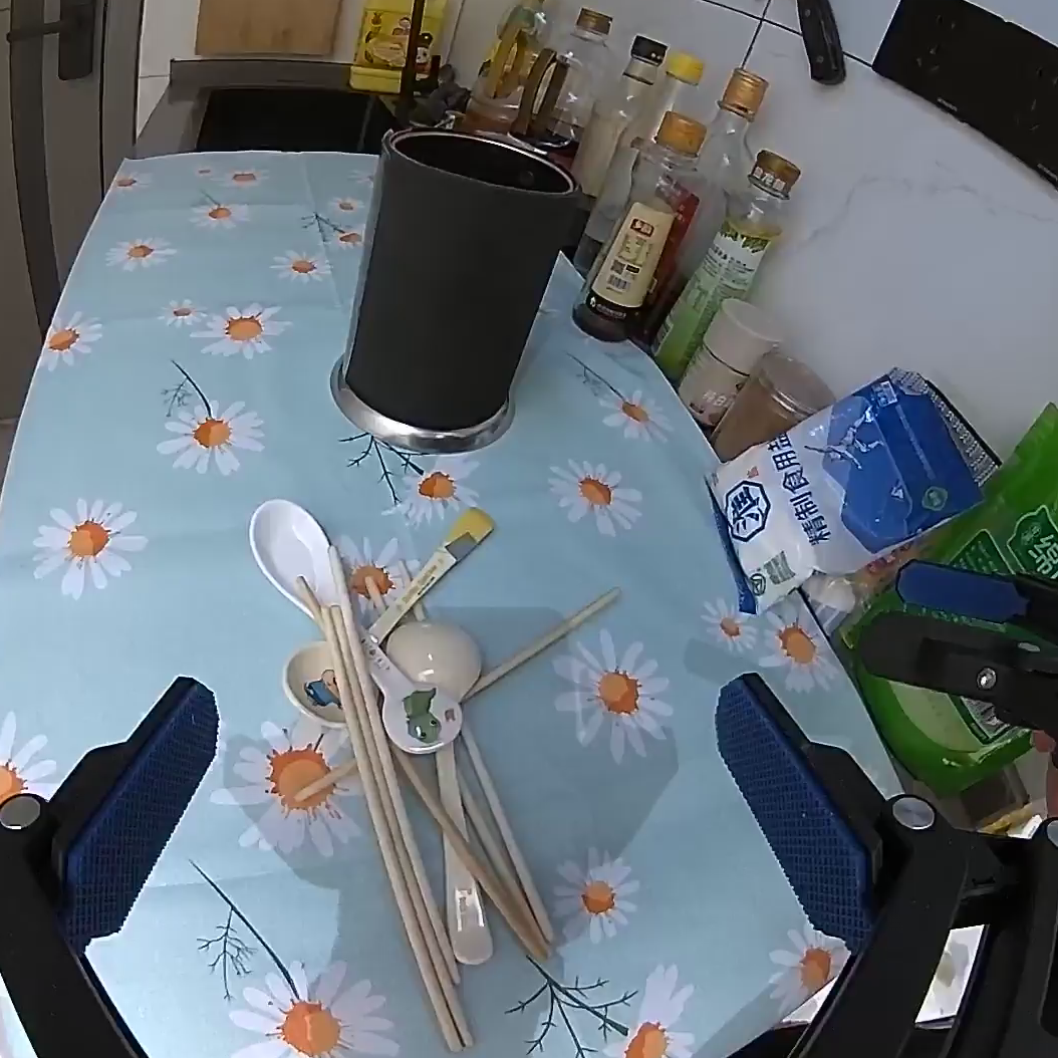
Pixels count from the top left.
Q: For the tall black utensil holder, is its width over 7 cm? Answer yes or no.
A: Yes.
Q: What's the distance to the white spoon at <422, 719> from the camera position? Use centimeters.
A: 23.6
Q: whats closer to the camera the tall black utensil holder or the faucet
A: tall black utensil holder
